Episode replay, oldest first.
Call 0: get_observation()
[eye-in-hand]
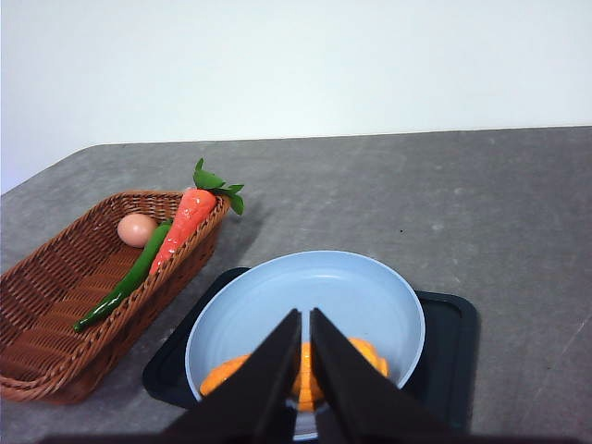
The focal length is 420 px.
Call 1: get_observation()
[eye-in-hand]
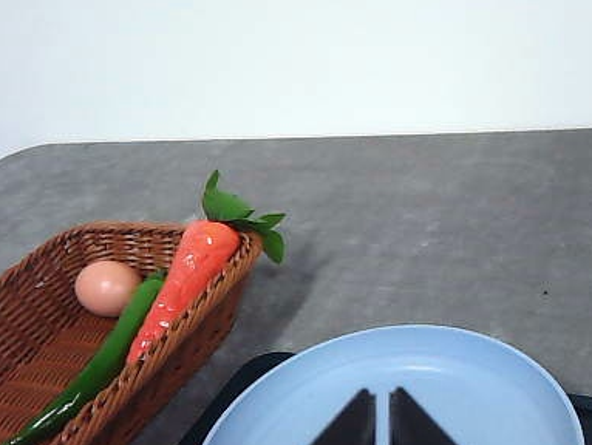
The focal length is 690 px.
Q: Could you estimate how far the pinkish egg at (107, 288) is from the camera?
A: 542mm
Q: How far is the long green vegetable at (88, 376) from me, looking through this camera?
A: 458mm
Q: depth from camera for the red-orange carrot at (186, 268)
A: 487mm
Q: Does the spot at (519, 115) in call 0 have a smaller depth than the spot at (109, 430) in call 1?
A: No
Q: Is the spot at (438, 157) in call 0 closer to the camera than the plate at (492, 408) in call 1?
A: No
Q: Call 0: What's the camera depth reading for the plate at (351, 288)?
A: 397mm
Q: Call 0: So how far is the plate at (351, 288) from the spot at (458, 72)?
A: 416mm
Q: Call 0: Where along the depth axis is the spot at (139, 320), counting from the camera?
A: 398mm
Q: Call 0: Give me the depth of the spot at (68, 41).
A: 842mm
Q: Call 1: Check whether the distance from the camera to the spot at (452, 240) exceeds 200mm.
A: Yes
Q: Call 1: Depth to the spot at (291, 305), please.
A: 534mm
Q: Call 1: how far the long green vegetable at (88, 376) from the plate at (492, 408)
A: 253mm
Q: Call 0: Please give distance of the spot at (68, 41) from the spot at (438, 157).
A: 758mm
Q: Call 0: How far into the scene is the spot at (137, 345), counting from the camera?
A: 408mm
